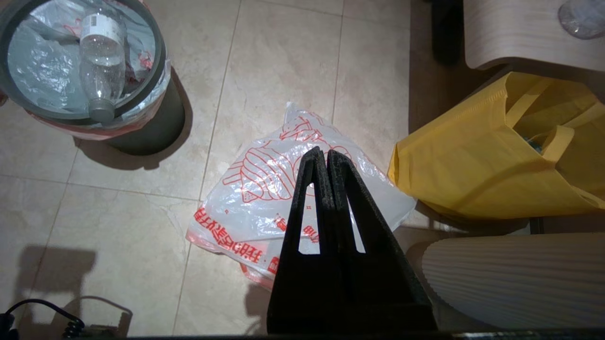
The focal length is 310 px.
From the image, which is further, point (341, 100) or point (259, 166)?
point (341, 100)

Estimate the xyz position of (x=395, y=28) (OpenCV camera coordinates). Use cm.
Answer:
(26.6, -42.6, 88.9)

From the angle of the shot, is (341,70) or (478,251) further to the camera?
(341,70)

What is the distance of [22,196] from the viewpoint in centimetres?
68.6

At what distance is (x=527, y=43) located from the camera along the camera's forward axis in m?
0.462

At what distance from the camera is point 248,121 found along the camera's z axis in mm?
787

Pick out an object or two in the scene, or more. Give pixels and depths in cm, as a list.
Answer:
- new bag (250, 198): 63.7 cm

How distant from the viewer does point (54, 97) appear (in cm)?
51.2

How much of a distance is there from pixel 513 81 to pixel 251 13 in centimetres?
67.0

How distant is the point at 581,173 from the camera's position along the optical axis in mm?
578

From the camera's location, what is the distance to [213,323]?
26.46 inches

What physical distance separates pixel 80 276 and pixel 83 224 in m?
0.114

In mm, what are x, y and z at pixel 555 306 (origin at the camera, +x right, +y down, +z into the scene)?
(303, 161, 366)

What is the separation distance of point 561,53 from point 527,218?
0.498 meters

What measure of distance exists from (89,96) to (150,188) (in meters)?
0.315

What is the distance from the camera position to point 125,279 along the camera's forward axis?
2.206ft

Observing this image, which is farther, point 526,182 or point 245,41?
point 245,41

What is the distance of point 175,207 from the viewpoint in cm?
72.5
